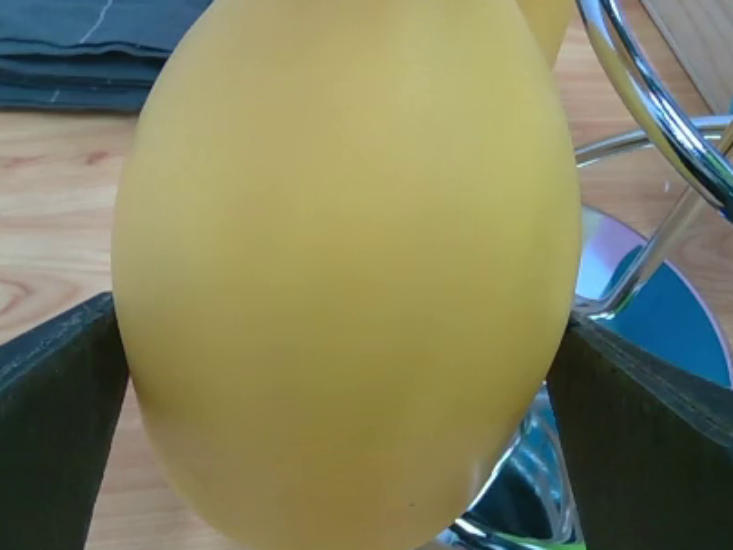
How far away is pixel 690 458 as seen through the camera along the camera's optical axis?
91 millimetres

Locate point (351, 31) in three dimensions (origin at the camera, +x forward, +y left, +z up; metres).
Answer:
(0.082, 0.002, 0.029)

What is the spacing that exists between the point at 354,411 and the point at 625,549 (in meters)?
0.048

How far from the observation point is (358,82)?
0.083 metres

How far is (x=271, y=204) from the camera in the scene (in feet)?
0.289

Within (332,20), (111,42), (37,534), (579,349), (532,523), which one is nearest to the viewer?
(332,20)

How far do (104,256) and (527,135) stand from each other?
205mm

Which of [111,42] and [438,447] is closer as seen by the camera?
[438,447]

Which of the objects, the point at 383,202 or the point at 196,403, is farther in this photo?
the point at 196,403

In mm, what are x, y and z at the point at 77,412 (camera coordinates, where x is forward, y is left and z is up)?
(119, 49, -23)

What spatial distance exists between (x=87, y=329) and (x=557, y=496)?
0.488 feet

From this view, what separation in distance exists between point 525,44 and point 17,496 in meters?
0.093

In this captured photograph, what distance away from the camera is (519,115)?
0.091m

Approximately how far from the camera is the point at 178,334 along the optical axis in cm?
10.3

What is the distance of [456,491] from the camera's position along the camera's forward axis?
0.409 feet

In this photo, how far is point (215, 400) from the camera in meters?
0.106

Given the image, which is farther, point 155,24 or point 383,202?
point 155,24

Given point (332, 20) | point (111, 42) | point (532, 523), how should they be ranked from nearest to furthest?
point (332, 20), point (532, 523), point (111, 42)

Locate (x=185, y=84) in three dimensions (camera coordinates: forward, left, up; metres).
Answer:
(0.094, 0.025, 0.026)

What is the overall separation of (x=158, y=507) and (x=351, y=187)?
0.533ft

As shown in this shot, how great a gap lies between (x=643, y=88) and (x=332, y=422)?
66mm

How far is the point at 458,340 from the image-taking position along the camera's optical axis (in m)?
0.098

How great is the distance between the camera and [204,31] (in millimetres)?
95
